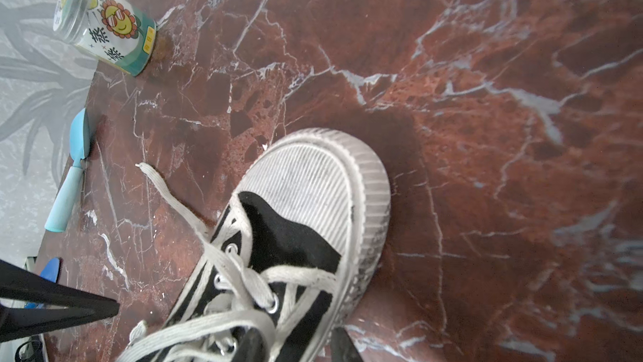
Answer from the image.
**Question:** Stitching this image onto the right end of a panorama, would the sunflower-label can @ column 113, row 32 sit nearer the stitch line than the far edge?
A. yes
B. no
**Answer:** A

**Question:** If the photo is rotated 180 degrees, on which side of the sneaker @ column 281, row 275 does the sunflower-label can @ column 113, row 32 appear, right or left?
A. right
B. left
**Answer:** A

**Question:** If a waterline drawn on the image rose steadily from its bottom edge, which of the sunflower-label can @ column 113, row 32 or the sneaker @ column 281, row 275 would it reach first?
A. the sneaker
B. the sunflower-label can
**Answer:** A

